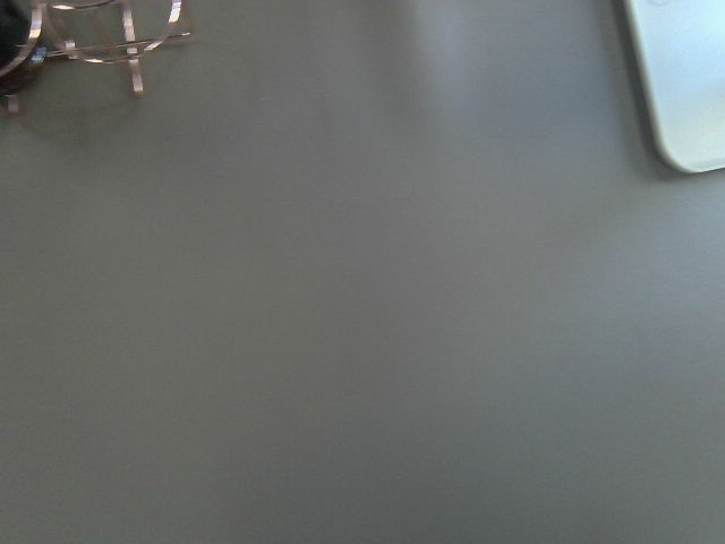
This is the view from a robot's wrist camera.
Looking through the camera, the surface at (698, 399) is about 446 millimeters away.
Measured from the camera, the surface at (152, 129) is 411 millimeters away.
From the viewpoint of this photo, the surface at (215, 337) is 400 millimeters away.
